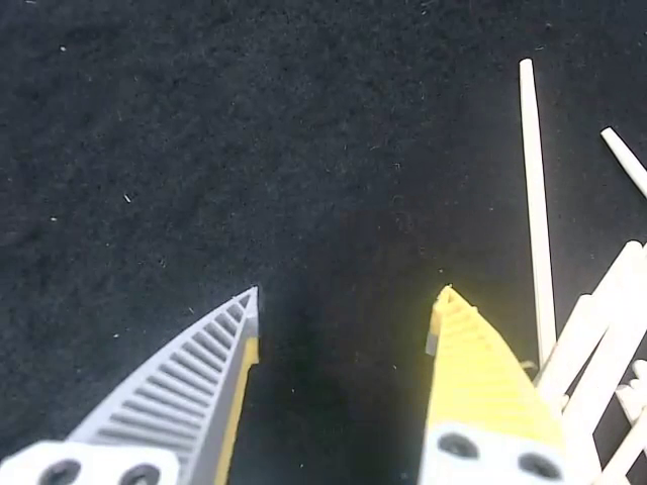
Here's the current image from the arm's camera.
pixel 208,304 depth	0.15 meters
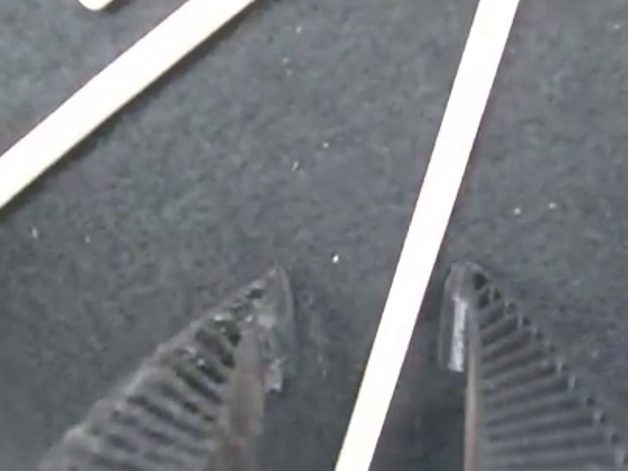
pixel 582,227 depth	0.12 meters
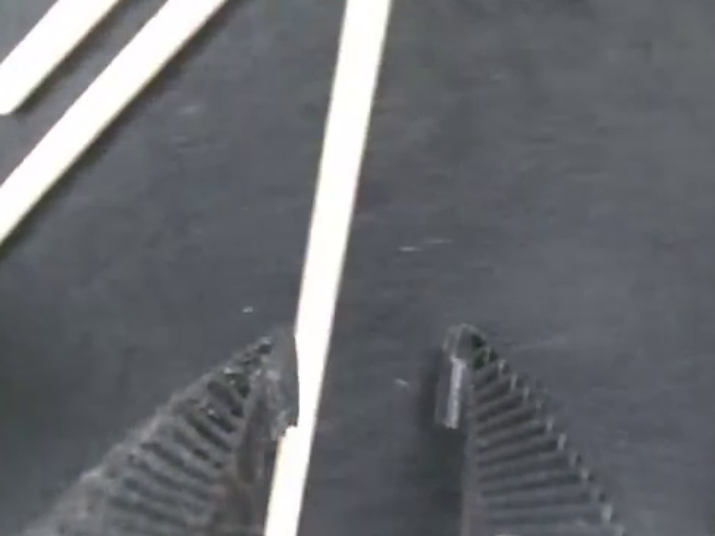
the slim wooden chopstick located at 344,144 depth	0.12 meters
